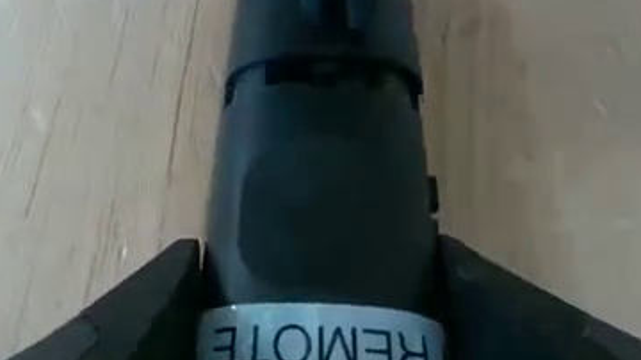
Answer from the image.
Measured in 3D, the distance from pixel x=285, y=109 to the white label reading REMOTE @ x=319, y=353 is 4 centimetres.
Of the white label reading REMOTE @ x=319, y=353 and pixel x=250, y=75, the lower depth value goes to the white label reading REMOTE @ x=319, y=353.
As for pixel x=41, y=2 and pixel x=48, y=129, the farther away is pixel x=41, y=2.
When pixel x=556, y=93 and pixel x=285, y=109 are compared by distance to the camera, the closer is pixel x=285, y=109.
